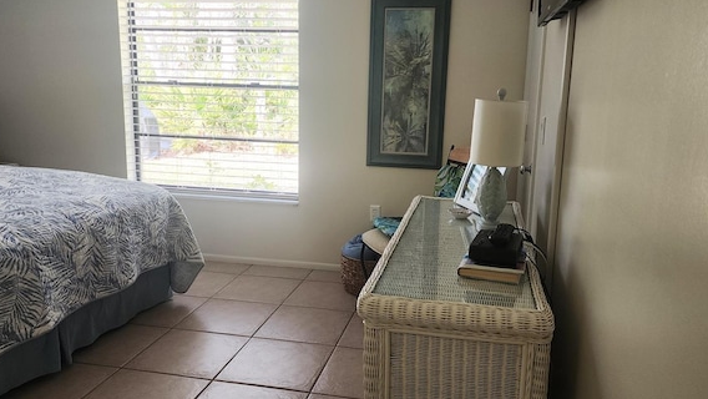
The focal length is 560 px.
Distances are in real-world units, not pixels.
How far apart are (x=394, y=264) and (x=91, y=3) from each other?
3.25m

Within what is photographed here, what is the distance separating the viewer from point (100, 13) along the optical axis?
150 inches

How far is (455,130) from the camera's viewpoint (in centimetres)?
348

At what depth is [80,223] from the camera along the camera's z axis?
8.10ft

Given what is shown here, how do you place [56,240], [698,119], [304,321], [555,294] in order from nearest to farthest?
[698,119]
[555,294]
[56,240]
[304,321]

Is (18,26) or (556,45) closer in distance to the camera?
(556,45)

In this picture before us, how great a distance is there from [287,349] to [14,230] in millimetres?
1296

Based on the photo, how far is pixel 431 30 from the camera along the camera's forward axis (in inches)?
133

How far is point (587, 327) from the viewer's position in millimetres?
1339

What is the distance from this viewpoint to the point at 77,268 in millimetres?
2415

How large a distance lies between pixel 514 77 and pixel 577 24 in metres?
1.81

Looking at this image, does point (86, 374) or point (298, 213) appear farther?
point (298, 213)

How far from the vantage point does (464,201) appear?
2.34 metres

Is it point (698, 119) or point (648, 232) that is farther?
point (648, 232)

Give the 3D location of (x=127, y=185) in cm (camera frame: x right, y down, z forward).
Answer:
(-125, -8, 306)

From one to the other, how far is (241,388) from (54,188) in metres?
1.43

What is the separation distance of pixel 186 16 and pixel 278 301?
2.00 m

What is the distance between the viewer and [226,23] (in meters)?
3.69

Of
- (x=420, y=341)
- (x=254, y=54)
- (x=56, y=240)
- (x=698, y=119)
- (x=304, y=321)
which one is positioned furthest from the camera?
(x=254, y=54)

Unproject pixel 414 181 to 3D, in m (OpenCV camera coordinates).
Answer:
(0.39, -0.12, 3.60)

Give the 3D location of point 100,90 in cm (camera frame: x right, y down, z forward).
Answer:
(-180, -77, 393)

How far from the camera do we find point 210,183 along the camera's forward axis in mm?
3994

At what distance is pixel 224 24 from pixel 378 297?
2817 mm
